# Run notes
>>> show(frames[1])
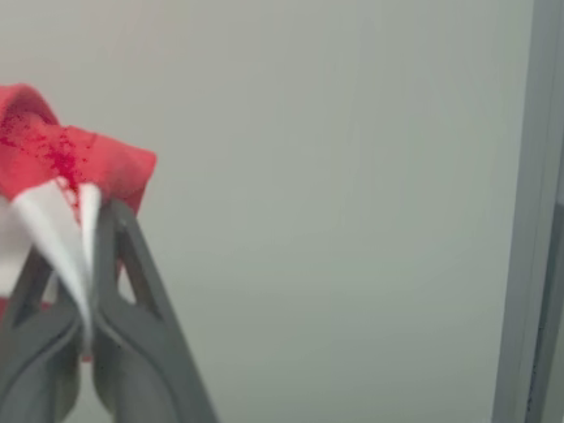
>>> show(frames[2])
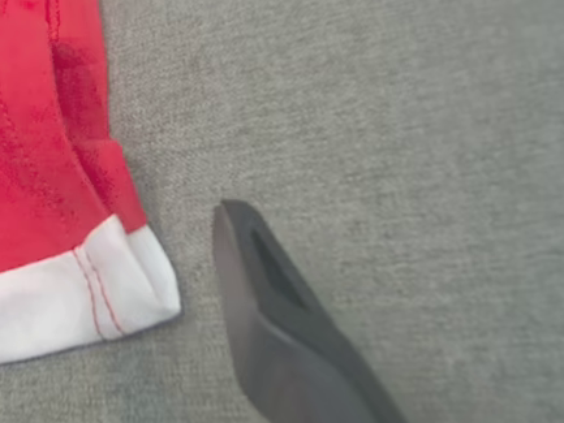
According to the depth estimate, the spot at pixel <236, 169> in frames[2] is 13.3 cm from the camera.
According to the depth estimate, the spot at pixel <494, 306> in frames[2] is 11.9 cm from the camera.
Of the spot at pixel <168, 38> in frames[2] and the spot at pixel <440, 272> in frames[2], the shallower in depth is the spot at pixel <440, 272> in frames[2].
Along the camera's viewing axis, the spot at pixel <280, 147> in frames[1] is 52.0 cm out.
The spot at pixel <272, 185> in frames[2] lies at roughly 13.1 cm from the camera.
